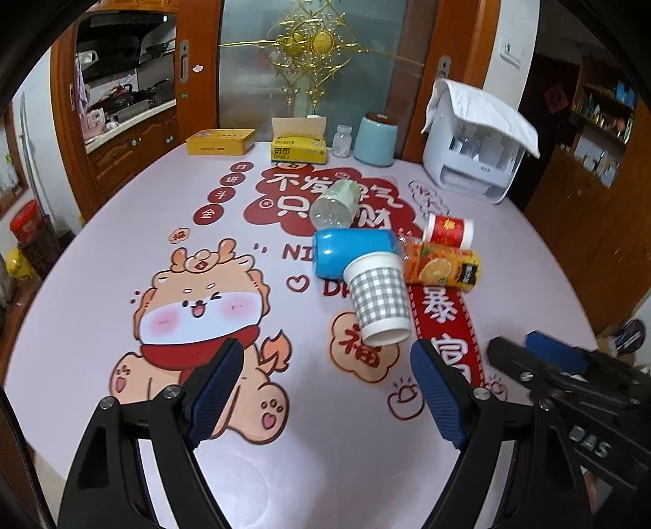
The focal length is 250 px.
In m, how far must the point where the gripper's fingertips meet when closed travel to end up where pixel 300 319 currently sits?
0.154

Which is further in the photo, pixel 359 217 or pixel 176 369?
pixel 359 217

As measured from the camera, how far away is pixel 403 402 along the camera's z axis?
0.745 ft

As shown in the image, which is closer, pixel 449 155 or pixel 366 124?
pixel 449 155

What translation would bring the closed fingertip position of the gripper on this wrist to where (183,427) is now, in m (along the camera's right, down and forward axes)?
(-0.044, 0.013, -0.072)

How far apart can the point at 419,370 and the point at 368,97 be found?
0.758m

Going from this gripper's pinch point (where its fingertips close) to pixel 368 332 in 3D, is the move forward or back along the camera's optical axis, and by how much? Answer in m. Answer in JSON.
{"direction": "forward", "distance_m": 0.110}

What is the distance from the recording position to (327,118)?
641mm

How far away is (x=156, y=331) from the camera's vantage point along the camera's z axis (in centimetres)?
24.0

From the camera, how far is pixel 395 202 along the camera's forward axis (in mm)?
495

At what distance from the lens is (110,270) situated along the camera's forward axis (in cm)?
28.1

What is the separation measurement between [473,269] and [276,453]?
32.6cm

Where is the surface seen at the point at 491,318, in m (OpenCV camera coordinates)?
(0.256, 0.065, 0.316)

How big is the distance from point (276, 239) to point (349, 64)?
1.879 ft

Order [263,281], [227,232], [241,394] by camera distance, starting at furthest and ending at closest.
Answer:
[227,232] > [263,281] > [241,394]

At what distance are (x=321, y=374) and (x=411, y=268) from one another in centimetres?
16.8

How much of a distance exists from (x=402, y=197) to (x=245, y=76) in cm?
58.0

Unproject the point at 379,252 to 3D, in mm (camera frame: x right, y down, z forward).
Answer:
(60, -25, 268)

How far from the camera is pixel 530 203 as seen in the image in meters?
1.620

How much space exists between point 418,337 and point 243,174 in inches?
18.51

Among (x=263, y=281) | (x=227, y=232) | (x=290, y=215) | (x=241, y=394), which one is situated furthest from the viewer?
(x=290, y=215)

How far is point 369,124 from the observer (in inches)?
21.28

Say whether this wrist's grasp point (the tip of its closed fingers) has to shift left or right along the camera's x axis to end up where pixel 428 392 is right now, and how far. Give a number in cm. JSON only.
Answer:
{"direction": "right", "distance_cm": 4.4}

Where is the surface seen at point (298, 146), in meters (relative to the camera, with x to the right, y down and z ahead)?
(-0.061, -0.303, 0.530)

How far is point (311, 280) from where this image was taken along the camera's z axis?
0.323 meters

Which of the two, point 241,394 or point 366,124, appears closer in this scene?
point 241,394

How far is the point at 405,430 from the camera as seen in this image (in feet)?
0.677
